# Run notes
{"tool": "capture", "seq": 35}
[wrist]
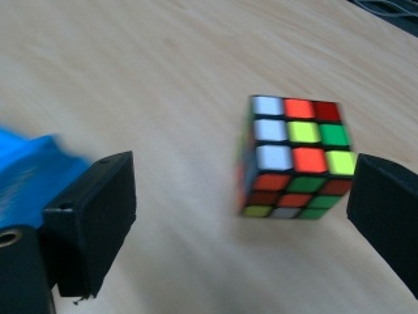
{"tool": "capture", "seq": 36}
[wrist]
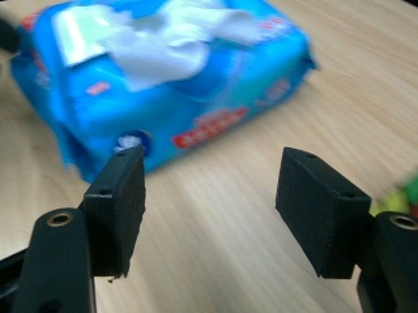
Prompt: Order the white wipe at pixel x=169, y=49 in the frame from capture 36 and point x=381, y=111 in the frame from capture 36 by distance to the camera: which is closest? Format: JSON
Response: {"value": "white wipe at pixel x=169, y=49 in the frame from capture 36"}

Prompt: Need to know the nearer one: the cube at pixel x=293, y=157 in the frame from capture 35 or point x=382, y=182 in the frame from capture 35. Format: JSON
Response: {"value": "point x=382, y=182 in the frame from capture 35"}

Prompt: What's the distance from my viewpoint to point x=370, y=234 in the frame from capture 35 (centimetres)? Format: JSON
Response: {"value_cm": 7.9}

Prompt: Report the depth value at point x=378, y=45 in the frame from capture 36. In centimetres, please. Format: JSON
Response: {"value_cm": 32.8}

